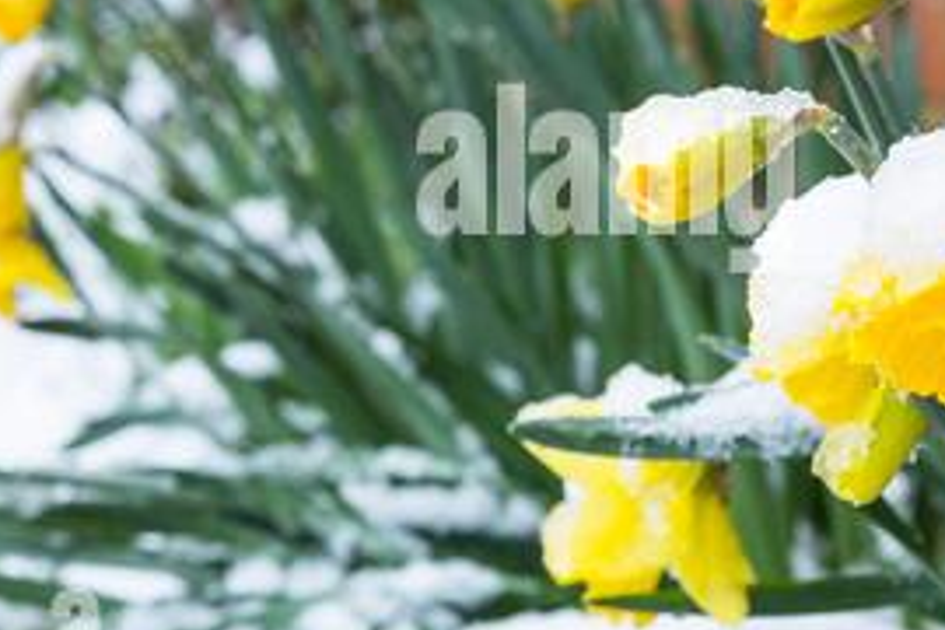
How far off is the yellow daffodil near column 911, row 295 from the yellow petal near column 712, row 554 in mm? ~213 millimetres
Can you tell me which is farther away, the yellow daffodil near column 911, row 295 or the yellow petal near column 712, row 554? The yellow petal lies farther out.
What is the longest dimension of the yellow petal near column 712, row 554 in mm? It comes to about 36 millimetres.
